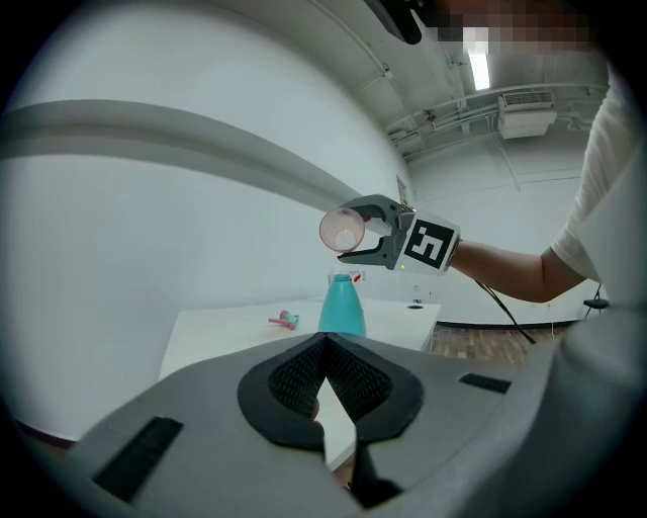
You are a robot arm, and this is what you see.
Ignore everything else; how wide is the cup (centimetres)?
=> 7.8 centimeters.
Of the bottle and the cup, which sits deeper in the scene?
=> The cup.
